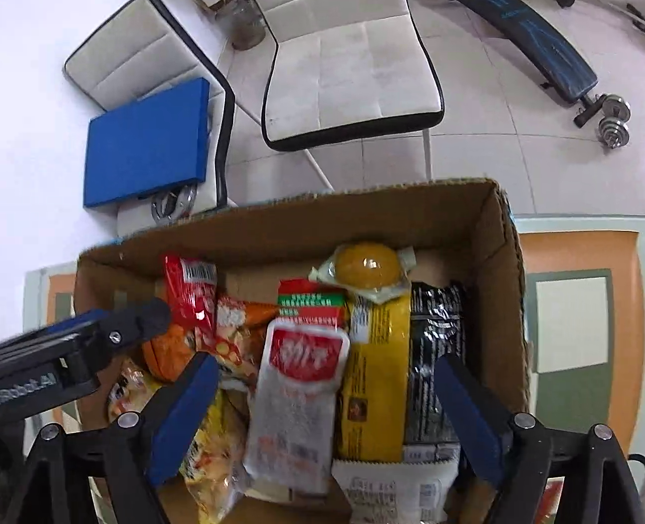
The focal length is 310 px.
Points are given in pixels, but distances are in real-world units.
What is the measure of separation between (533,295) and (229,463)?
0.890 ft

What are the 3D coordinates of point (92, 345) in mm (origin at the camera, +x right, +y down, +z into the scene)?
(-83, 29, 86)

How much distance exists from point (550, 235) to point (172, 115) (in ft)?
2.631

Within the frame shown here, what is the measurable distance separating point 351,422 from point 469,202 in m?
0.150

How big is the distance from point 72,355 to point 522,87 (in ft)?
4.604

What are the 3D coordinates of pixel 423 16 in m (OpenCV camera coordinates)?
(0.484, -1.206, 1.090)

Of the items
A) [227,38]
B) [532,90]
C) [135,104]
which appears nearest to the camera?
[135,104]

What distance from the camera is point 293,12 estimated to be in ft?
2.065

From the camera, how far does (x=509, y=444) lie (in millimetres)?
60

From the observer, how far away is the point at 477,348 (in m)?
0.177

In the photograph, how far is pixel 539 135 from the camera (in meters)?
0.847

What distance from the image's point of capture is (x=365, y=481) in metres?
0.160

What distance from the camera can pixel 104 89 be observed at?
0.649m

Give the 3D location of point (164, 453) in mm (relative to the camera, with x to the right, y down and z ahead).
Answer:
(-44, 52, 64)

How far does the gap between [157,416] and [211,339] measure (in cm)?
15.2

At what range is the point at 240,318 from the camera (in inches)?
8.74

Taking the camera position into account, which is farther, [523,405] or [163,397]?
[523,405]

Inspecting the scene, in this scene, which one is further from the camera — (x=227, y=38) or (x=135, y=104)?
(x=227, y=38)

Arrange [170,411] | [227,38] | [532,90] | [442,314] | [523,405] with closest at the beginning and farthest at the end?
1. [170,411]
2. [523,405]
3. [442,314]
4. [532,90]
5. [227,38]

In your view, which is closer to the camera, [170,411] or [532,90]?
[170,411]

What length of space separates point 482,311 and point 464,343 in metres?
0.023

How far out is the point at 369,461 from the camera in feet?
0.555

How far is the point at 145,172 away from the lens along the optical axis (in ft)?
2.188
